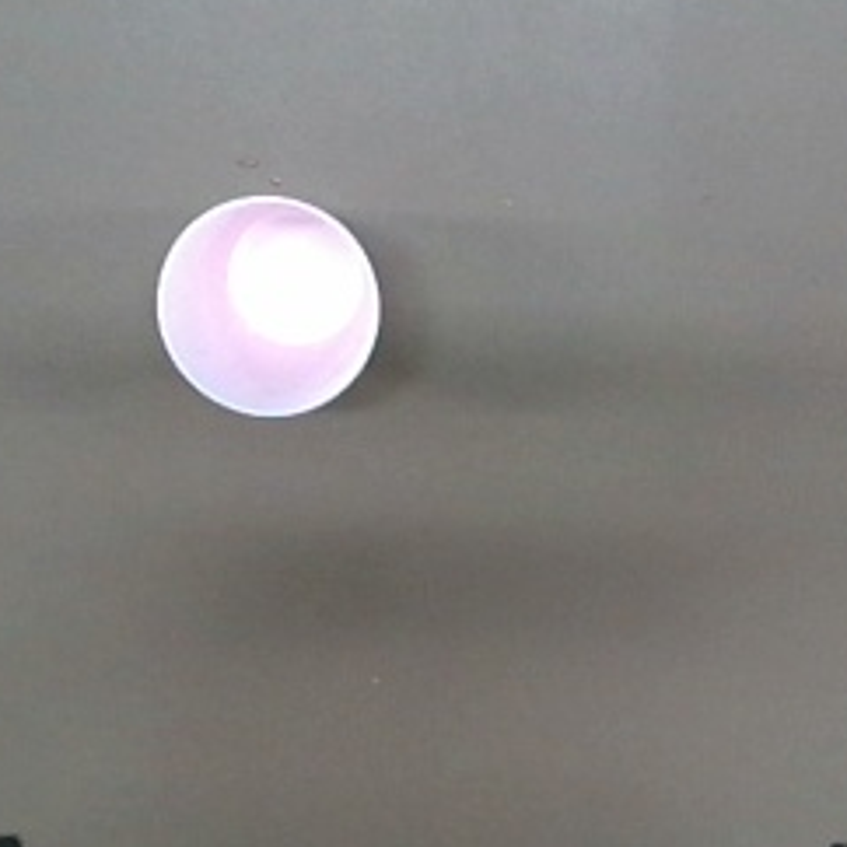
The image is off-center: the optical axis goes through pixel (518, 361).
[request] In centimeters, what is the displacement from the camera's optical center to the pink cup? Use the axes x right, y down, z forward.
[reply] [-9.9, -2.1, 54.2]
